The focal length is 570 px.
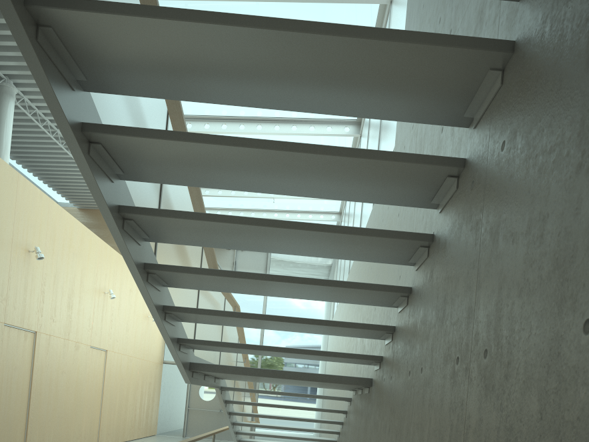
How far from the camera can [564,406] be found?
113 centimetres

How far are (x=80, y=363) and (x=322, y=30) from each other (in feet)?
31.7

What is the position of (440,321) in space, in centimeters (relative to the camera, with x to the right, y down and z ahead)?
(62, 41, 238)

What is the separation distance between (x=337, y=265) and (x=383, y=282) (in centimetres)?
1060

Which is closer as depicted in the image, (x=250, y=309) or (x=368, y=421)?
(x=368, y=421)

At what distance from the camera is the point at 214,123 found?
1068 centimetres

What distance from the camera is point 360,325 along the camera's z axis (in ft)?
11.9

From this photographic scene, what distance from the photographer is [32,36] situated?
2.08m

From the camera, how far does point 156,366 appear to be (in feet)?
50.3

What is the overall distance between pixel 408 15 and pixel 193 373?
3339mm

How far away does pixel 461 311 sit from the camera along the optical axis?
208 centimetres

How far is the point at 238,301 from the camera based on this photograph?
16.6m

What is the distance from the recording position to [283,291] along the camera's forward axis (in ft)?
11.5

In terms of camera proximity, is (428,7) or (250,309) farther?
(250,309)

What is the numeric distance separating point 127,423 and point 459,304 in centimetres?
1249

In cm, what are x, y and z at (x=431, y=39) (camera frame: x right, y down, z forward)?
(43, -53, 198)

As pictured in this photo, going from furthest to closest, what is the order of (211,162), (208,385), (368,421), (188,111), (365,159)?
1. (188,111)
2. (208,385)
3. (368,421)
4. (211,162)
5. (365,159)

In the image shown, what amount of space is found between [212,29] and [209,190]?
39.6ft

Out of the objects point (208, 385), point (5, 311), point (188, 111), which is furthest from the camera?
point (188, 111)

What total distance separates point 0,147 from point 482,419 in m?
8.15

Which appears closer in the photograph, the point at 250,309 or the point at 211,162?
the point at 211,162

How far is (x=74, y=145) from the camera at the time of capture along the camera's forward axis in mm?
2421

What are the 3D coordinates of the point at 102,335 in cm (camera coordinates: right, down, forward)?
(-387, 225, 1138)
